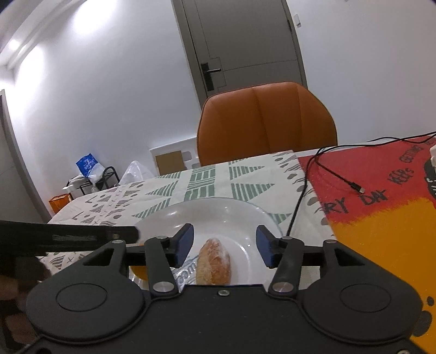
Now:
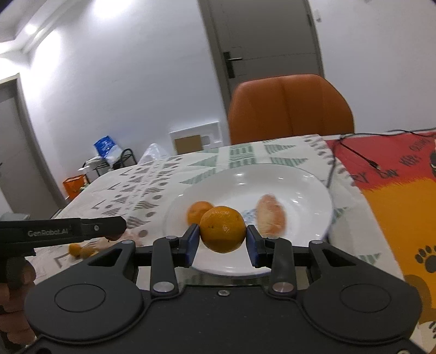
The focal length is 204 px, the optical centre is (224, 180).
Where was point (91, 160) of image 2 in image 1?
[74, 179]
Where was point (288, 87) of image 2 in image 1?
[262, 98]
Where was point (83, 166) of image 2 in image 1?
[67, 185]
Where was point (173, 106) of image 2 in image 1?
[152, 122]
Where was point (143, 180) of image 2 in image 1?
[103, 210]
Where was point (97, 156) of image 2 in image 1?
[80, 174]
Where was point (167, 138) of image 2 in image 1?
[148, 155]
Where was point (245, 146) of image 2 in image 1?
[209, 168]
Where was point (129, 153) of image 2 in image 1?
[111, 171]
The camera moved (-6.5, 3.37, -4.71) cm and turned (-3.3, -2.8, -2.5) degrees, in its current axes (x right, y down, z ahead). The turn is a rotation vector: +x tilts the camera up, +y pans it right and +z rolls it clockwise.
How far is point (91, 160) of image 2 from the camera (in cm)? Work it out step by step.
Same point in image 1: (74, 179)
Lens distortion: too large to triangulate
Depth ≈ 180.0 cm
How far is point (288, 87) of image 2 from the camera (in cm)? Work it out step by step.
Same point in image 1: (262, 98)
Lens distortion: too large to triangulate
Depth ≈ 69.4 cm
